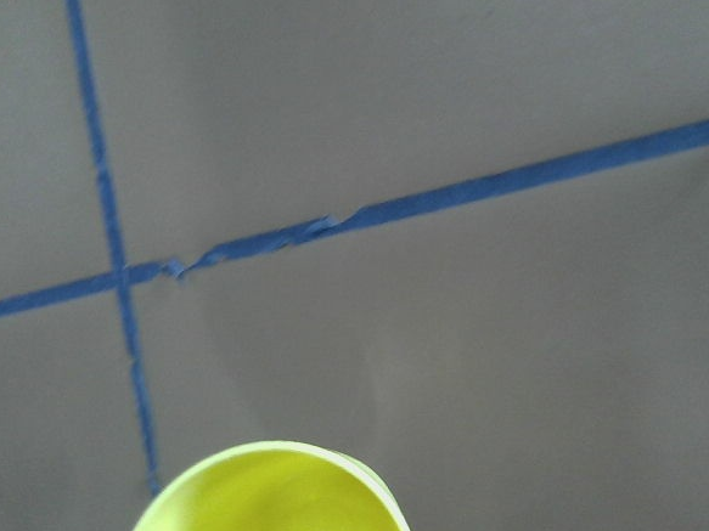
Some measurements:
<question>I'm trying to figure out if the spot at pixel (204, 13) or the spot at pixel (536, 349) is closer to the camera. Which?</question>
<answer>the spot at pixel (536, 349)</answer>
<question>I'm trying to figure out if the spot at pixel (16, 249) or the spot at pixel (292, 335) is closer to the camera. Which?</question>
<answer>the spot at pixel (292, 335)</answer>
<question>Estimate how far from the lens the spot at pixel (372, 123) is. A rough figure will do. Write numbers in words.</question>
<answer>two hundred sixty-seven millimetres</answer>
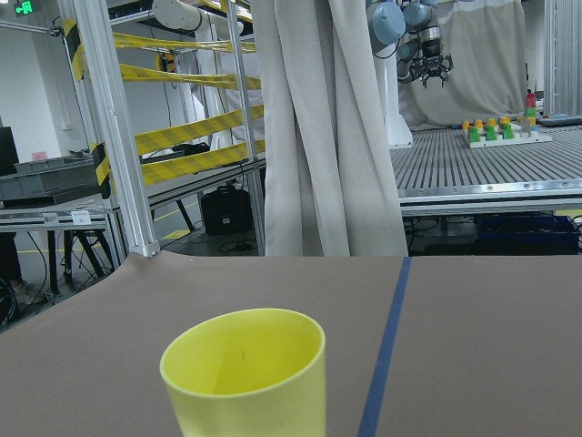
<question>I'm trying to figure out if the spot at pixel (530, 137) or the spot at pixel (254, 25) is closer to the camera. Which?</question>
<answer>the spot at pixel (254, 25)</answer>
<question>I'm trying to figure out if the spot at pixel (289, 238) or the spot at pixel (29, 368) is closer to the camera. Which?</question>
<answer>the spot at pixel (29, 368)</answer>
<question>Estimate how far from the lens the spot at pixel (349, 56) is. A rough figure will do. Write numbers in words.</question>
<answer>nine hundred seventy-two millimetres</answer>
